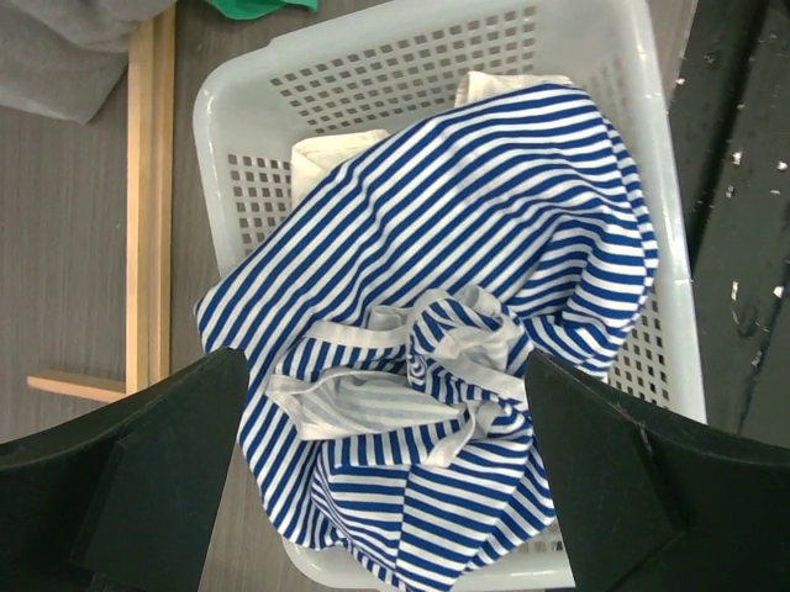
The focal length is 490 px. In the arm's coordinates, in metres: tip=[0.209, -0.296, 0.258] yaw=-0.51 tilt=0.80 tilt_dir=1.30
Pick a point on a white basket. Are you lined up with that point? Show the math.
White basket: pixel (407, 62)
Going straight down, the gripper lands at: (436, 311)
Offset right in the picture: about -0.026 m
Offset up in the picture: about 0.149 m
Picture right, in the arm's axes = (cos(yaw), sin(yaw)) = (cos(-0.51), sin(-0.51)) = (0.873, -0.488)
Picture up, in the arm's axes = (-sin(yaw), cos(yaw)) = (0.488, 0.873)
Move = offset right * picture right + offset up * picture up = -0.026 * (0.873, -0.488) + 0.149 * (0.488, 0.873) = (0.050, 0.143) m
Goal = tip + move = (0.209, -0.296) + (0.050, 0.143) = (0.259, -0.153) m
Length of the move = sqrt(0.050^2 + 0.143^2) = 0.151 m
Lined up (within 0.02 m)? 0.151 >= 0.02, so no
